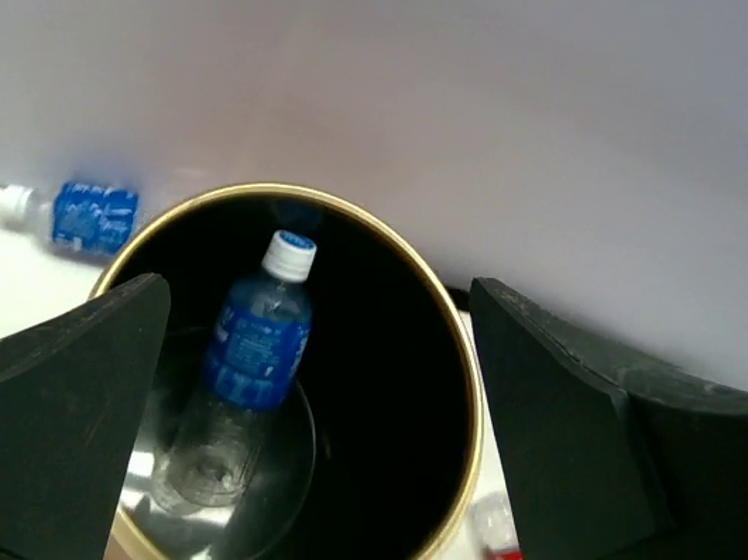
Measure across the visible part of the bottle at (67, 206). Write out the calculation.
Actual span: about 6.3 cm
Edges: (61, 248), (72, 181)
Span in pixels = sqrt((72 - 61)^2 + (248 - 181)^2) = 68 px
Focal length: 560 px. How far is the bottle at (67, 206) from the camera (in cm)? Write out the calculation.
Distance = focal length * actual span / span in pixels = 560 * 6.3 / 68 = 51.9 cm
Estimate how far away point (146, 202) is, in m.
0.56
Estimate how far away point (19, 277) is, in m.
0.50
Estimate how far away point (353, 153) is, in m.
0.50
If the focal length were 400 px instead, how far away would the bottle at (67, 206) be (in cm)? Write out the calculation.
Distance = focal length * actual span / span in pixels = 400 * 6.3 / 68 = 37.1 cm
